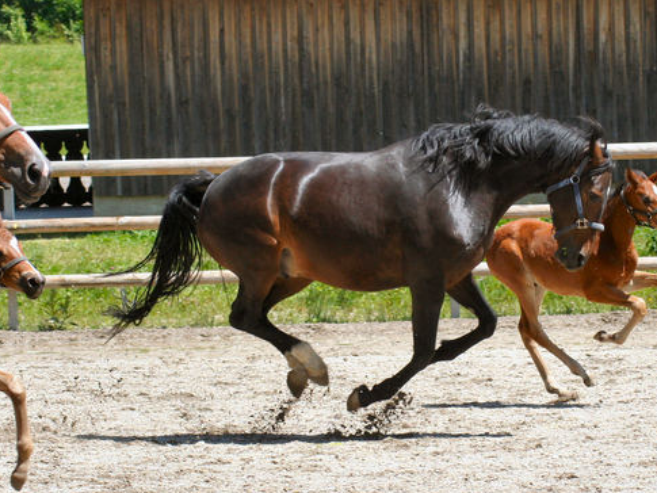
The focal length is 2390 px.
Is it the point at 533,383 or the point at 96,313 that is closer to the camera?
the point at 533,383

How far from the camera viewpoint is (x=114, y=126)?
31.8 metres

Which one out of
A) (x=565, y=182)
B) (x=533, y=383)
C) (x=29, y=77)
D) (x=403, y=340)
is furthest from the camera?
(x=29, y=77)

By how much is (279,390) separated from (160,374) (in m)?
1.54

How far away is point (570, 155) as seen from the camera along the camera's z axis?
12.9 m

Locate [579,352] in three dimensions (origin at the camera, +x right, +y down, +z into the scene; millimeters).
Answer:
(1807, 767, 17216)

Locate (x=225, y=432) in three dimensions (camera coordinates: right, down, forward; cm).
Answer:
(-56, 102, 1312)

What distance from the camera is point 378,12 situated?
31.1 metres

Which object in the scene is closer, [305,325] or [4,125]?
[4,125]

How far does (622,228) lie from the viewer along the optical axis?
1501 centimetres

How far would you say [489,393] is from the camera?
14.9 meters

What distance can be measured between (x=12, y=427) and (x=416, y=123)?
18534 millimetres

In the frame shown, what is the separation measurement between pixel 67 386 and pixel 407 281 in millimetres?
3447

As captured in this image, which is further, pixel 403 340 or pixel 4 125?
pixel 403 340

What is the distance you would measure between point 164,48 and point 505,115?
60.3 feet

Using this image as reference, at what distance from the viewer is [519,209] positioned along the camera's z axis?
62.7 ft

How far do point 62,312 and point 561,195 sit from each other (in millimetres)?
8042

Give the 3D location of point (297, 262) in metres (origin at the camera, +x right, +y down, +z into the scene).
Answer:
(-0.18, 0.09, 13.62)

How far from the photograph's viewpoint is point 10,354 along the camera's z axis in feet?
59.4

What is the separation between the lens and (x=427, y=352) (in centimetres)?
1290

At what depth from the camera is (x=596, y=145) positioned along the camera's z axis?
13031 mm

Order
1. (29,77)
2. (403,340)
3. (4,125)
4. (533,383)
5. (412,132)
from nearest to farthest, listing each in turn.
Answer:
1. (4,125)
2. (533,383)
3. (403,340)
4. (412,132)
5. (29,77)

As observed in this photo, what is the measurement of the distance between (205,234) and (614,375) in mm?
3164
